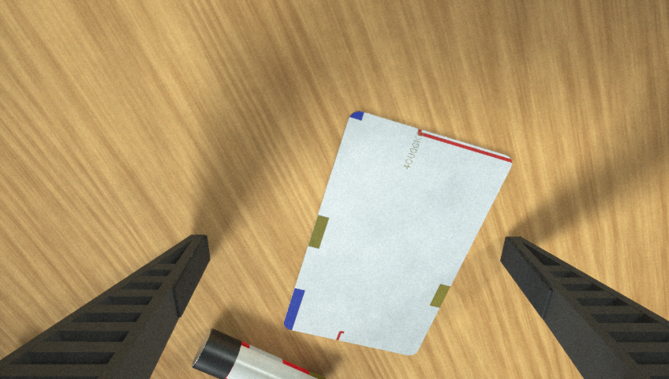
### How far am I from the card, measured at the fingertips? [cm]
The distance from the fingertips to the card is 1.3 centimetres.

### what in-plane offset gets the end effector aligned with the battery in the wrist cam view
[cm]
Getting the TCP in line with the battery takes 4.0 centimetres to the left and 4.0 centimetres down.

